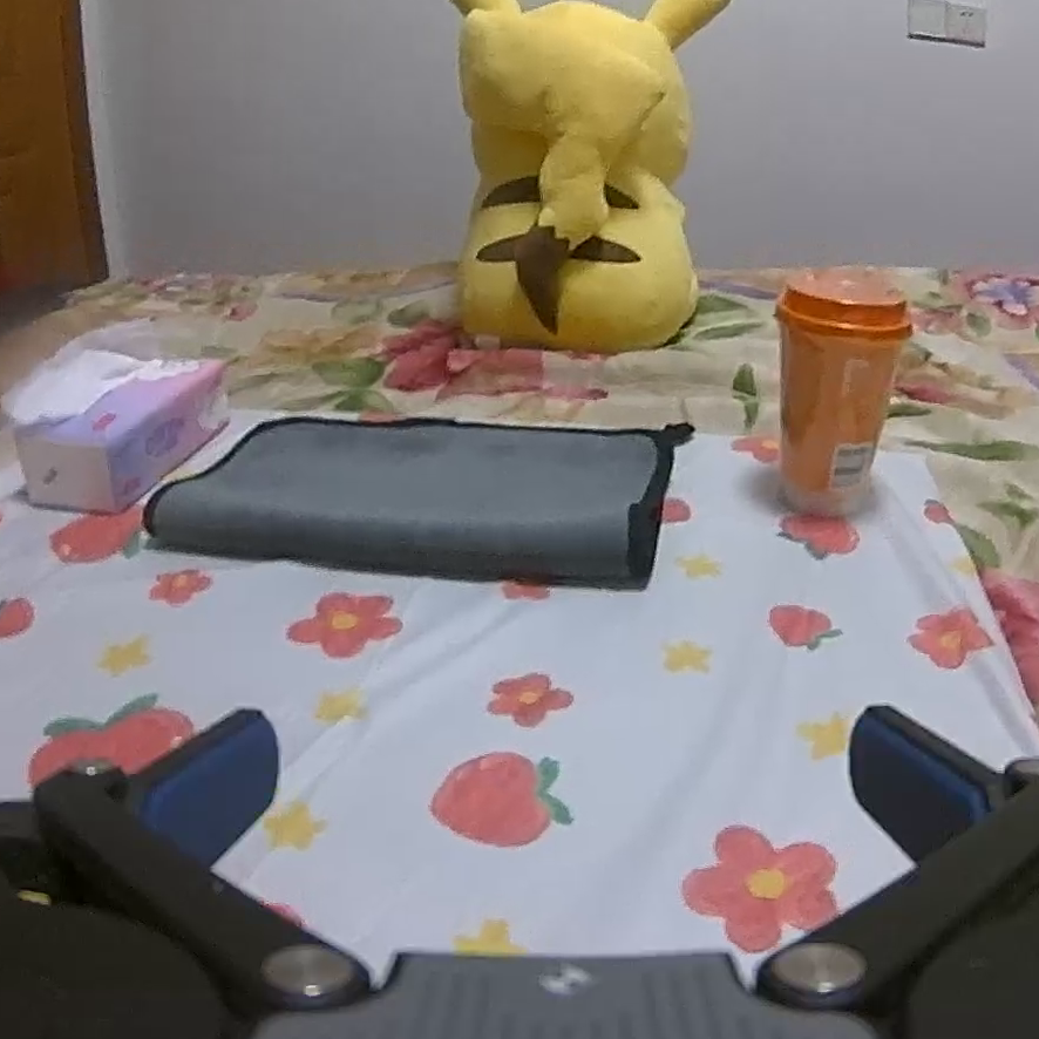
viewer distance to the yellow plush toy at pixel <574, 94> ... 28.1 inches
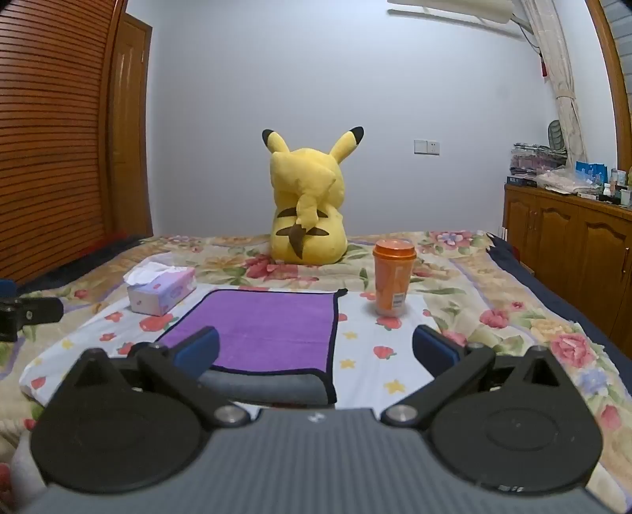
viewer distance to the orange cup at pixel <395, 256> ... 19.8 inches
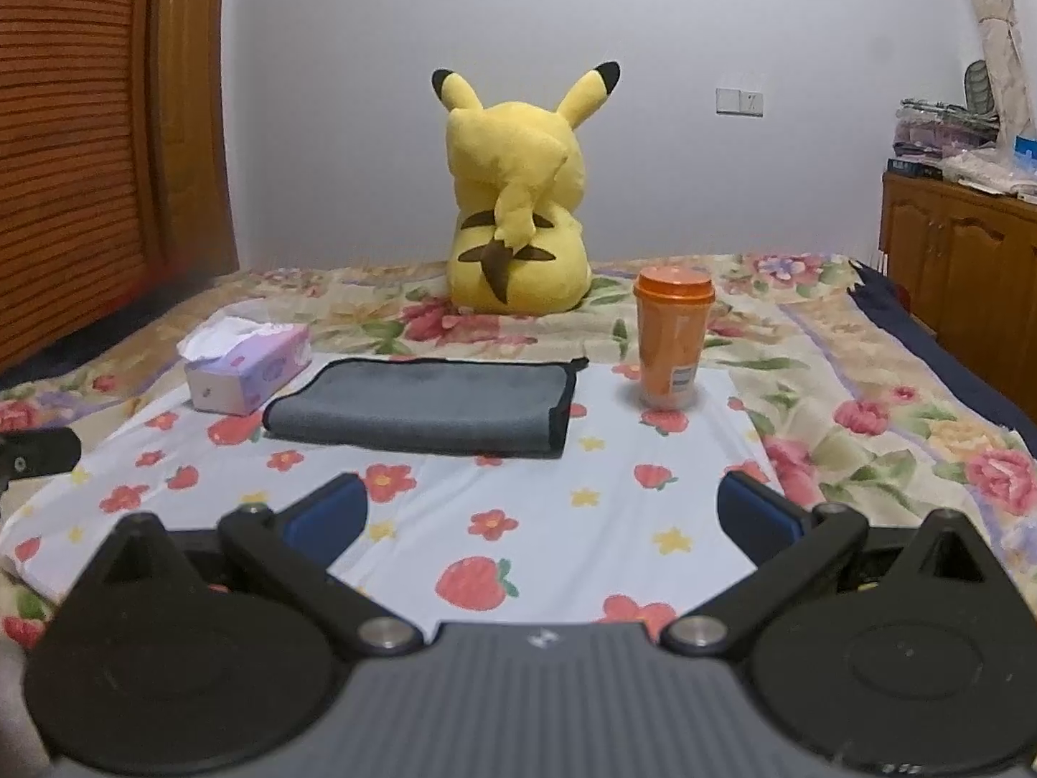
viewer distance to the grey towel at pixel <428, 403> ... 20.8 inches
